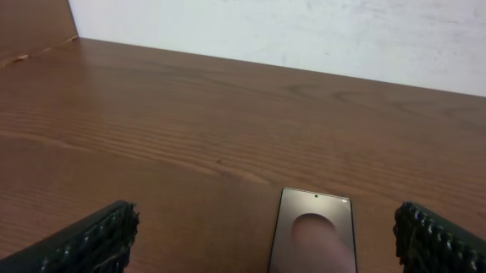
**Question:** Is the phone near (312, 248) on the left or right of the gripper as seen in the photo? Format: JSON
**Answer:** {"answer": "right"}

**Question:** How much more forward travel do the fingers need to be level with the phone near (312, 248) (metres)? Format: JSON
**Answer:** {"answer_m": 0.105}

